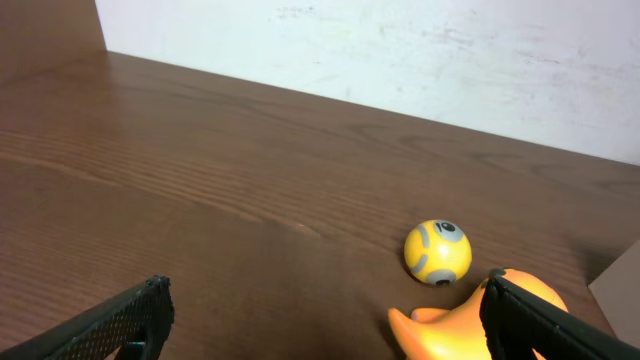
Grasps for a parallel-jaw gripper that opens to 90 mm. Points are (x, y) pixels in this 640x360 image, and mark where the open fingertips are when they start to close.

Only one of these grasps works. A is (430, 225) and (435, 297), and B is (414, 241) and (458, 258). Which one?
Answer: A

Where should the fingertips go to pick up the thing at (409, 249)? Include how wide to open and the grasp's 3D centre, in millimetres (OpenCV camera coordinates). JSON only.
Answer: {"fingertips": [[394, 263], [473, 250]], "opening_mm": 85, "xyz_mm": [103, 69, 294]}

